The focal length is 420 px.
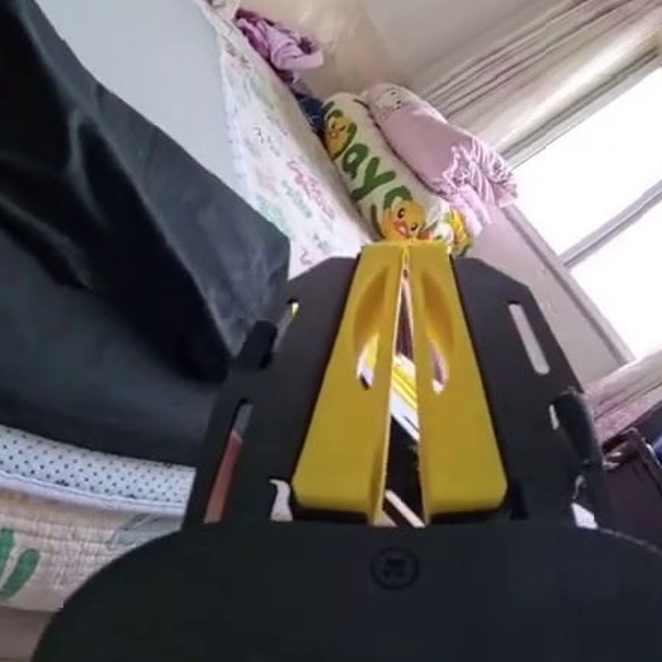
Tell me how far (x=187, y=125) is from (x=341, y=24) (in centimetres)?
191.1

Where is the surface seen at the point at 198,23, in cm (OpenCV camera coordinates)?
(-45.4, -90.6, 104.6)

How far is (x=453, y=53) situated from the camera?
2.26 m

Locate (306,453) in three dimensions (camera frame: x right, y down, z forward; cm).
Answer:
(-0.5, 2.2, 7.5)

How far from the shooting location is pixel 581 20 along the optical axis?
1.70 metres

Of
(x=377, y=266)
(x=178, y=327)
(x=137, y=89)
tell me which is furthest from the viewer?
(x=137, y=89)

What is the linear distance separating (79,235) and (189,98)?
0.54m

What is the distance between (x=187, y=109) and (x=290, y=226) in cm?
29.0

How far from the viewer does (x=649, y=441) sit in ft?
3.53

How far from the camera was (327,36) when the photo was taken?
1.98m

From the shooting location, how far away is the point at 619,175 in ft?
5.74

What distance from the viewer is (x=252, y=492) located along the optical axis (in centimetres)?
7.1

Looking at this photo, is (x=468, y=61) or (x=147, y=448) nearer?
(x=147, y=448)

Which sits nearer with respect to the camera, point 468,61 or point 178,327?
point 178,327

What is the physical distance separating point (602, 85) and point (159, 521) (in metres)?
2.79

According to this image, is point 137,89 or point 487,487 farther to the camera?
point 137,89

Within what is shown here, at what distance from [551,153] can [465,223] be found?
1.03 m

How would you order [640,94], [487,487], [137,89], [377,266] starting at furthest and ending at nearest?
[640,94]
[137,89]
[377,266]
[487,487]

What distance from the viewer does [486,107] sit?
6.319 feet

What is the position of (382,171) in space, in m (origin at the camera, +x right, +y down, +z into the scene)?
(0.185, -0.596, 1.496)

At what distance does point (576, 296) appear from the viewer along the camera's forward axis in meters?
1.59

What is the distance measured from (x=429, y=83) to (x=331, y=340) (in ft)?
8.85

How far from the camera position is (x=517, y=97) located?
1.84 m
